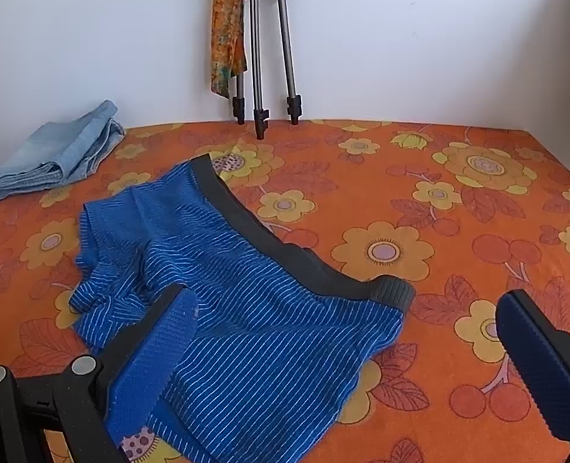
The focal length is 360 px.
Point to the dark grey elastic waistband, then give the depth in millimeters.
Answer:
(271, 244), 373 millimeters

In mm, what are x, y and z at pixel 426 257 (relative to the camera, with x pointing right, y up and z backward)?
(145, -30, -354)

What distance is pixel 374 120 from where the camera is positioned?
2.181 ft

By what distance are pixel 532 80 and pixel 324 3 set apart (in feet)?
1.472

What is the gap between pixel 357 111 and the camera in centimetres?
65.8

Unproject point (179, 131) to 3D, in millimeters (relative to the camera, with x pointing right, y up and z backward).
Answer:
(-212, 190, -674)

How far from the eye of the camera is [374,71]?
0.605m

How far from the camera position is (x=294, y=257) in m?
0.343

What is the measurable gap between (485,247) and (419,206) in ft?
0.343

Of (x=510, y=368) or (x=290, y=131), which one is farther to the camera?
(x=290, y=131)

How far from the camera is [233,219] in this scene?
1.355ft

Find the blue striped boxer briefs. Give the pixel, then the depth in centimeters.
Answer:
(248, 322), 29.4 centimeters

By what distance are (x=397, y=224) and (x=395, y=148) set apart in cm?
20.9

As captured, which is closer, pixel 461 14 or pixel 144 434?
pixel 144 434

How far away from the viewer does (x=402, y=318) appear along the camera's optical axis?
272 millimetres

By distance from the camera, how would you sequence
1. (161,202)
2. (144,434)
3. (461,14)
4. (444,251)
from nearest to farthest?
(144,434)
(444,251)
(161,202)
(461,14)

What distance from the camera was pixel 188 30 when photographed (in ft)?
1.929

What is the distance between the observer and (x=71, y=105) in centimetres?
69.4

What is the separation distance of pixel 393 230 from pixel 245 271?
0.173 metres
